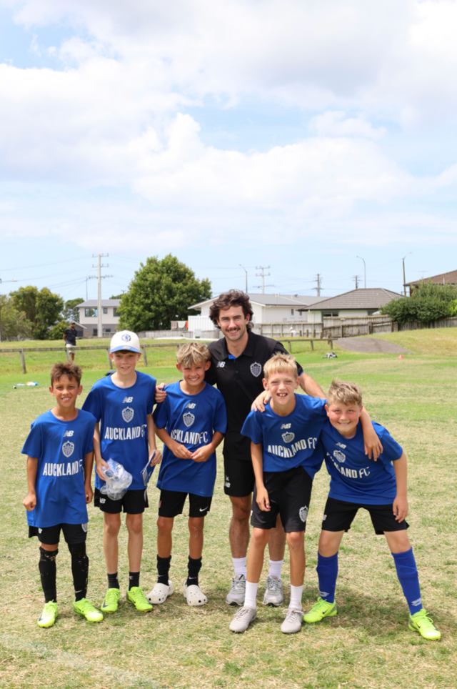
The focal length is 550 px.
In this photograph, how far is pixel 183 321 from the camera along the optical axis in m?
66.8

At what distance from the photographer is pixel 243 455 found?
156 inches

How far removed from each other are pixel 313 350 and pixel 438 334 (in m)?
12.2

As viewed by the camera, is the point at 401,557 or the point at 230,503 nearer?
the point at 401,557

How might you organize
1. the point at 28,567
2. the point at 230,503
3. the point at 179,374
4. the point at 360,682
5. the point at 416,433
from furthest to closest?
the point at 179,374 → the point at 416,433 → the point at 230,503 → the point at 28,567 → the point at 360,682

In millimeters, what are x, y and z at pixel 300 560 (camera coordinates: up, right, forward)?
(-1401, 465, 3582)

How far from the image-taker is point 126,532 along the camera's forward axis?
5387 millimetres

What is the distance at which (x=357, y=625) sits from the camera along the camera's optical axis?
3.52 metres

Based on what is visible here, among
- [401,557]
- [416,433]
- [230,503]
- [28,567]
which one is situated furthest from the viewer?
[416,433]

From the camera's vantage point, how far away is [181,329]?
63062 mm

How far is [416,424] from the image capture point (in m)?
10.3

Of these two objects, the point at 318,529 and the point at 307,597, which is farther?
the point at 318,529

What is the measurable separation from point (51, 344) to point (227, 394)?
1674 inches

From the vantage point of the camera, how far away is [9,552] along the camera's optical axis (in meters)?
4.82

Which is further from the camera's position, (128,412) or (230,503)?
(230,503)

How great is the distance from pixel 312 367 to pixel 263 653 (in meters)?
20.4

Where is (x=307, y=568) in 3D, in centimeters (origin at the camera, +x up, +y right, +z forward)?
(-185, 65, 456)

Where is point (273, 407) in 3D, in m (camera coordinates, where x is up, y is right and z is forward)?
(-0.41, 0.30, 3.61)

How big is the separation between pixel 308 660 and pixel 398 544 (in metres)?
0.91

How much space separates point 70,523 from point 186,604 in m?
1.01

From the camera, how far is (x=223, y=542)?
5055mm

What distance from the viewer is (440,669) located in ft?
9.76

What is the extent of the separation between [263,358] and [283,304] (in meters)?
73.4
